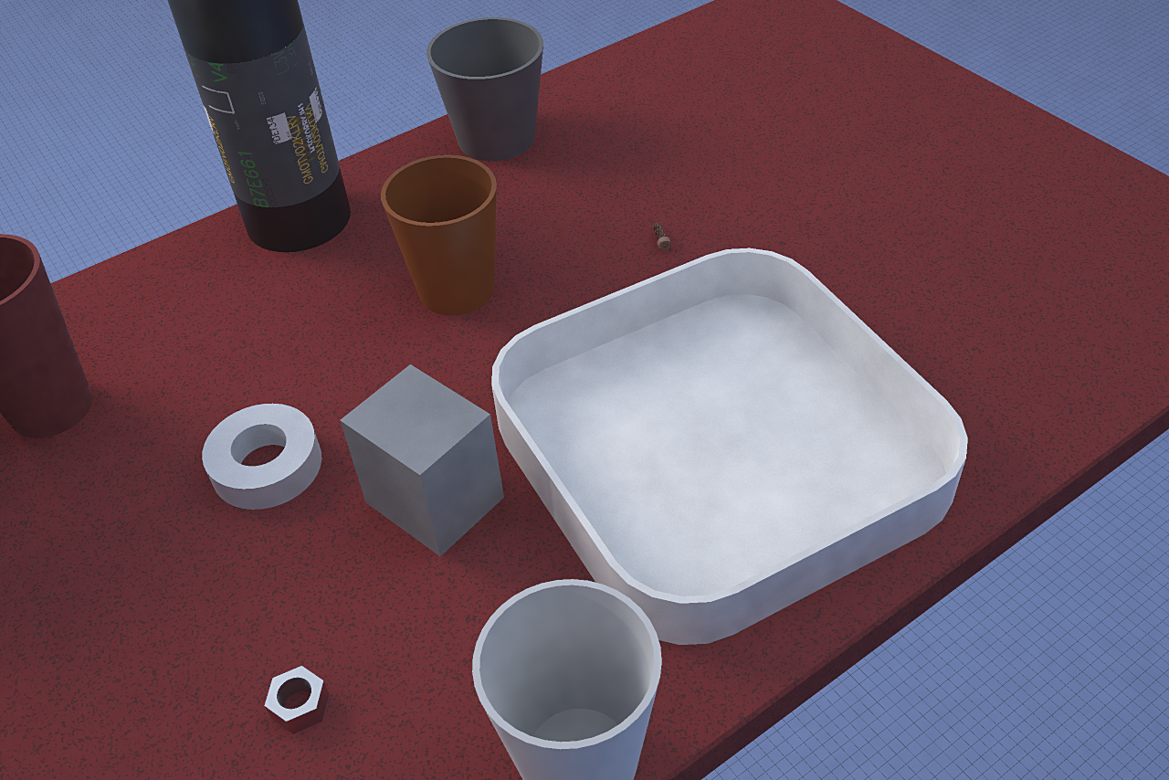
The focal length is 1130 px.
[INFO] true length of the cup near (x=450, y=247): 0.10m
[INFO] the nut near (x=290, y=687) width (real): 0.03m
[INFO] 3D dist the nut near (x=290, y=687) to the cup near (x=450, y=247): 0.28m
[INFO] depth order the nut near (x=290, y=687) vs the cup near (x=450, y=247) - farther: The cup
